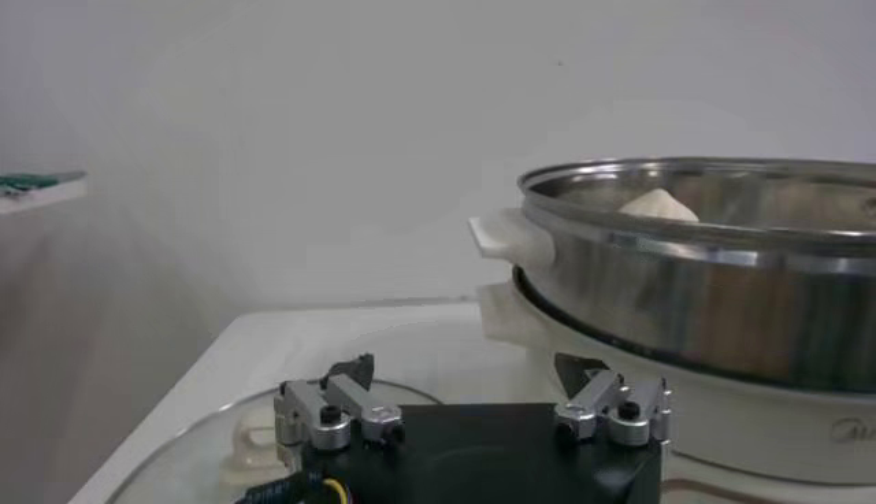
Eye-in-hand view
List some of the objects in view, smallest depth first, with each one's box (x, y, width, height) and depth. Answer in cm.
- stainless steel steamer pot: [471, 158, 405, 235], 19.0 cm
- white electric cooker: [479, 281, 397, 223], 21.8 cm
- green object: [0, 174, 60, 18], 44.4 cm

